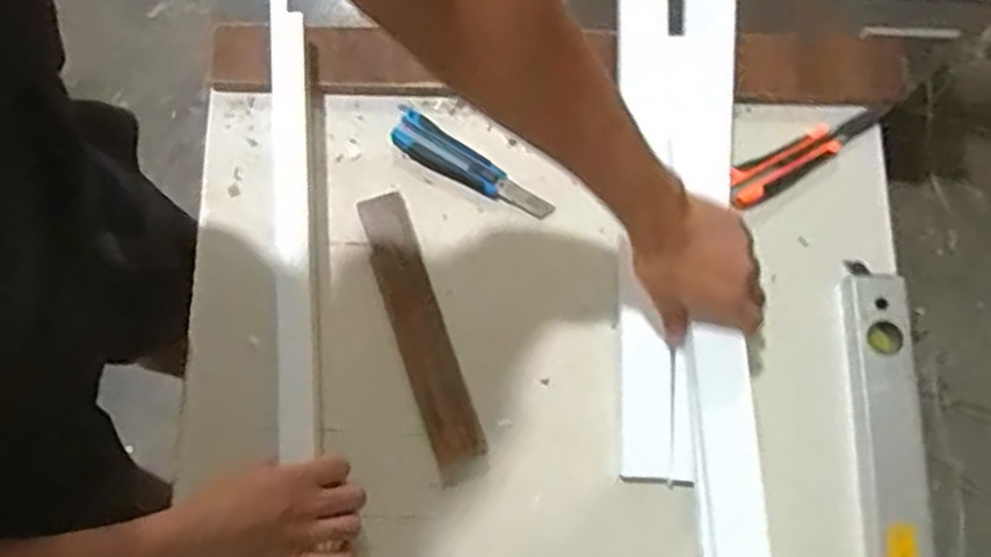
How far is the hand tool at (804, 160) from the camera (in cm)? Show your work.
Edges: (730, 194), (883, 117)
Actual size across the view ~ 17.0 cm
Size in pixels = sqrt((883 - 730)**2 + (194 - 117)**2) = 171 px
Focal length ~ 760 px
Depth = focal length * actual size / size in pixels = 760 * 17.0 / 171 = 75.6 cm
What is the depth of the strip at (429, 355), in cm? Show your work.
Edges: (374, 198), (469, 477)
Actual size across the view ~ 28.3 cm
Size in pixels = sqrt((469 - 374)**2 + (477 - 198)**2) = 295 px
Depth = focal length * actual size / size in pixels = 760 * 28.3 / 295 = 72.9 cm
